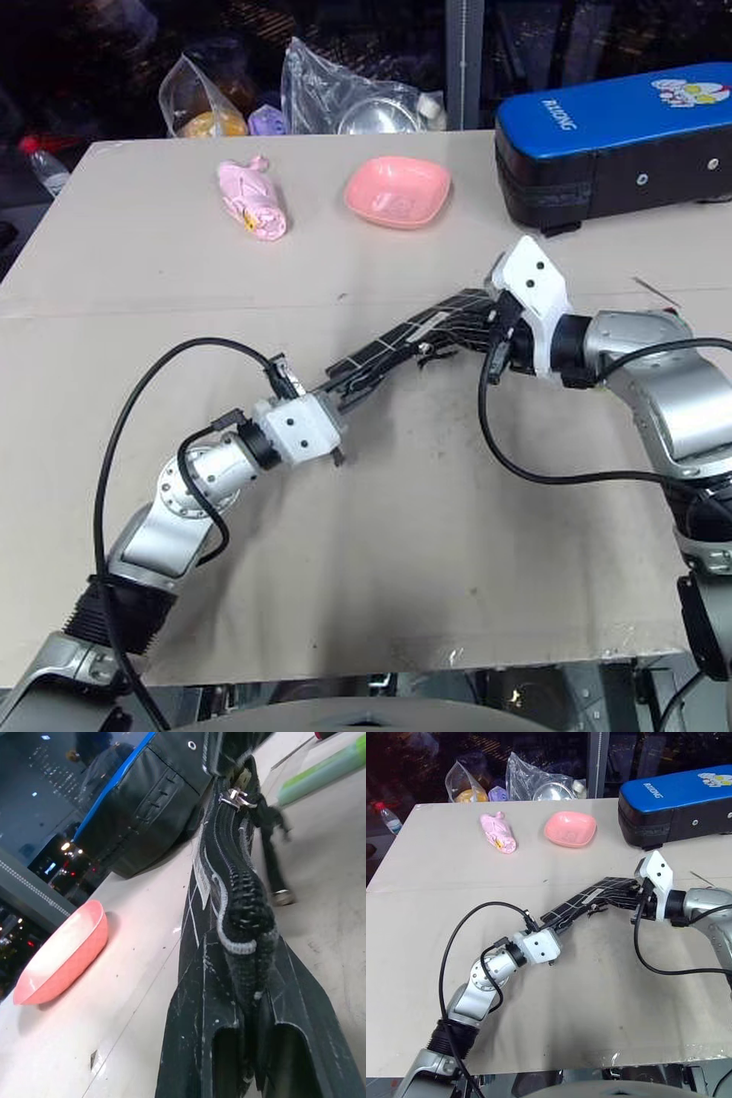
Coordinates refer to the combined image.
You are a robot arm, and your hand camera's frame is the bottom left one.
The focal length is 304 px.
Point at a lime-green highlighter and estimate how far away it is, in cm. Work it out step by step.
Pixel: (344, 762)
Edge pixels: (335, 753), (346, 775)
Apparent size = sqrt((346 - 335)^2 + (775 - 753)^2) = 25 px
Physical size ≈ 2.2 cm
Depth = focal length * physical size / apparent size = 304 * 2.2 / 25 = 26.8 cm
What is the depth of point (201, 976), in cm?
7.0
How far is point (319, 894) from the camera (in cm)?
18.1
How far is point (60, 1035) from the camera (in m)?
0.292
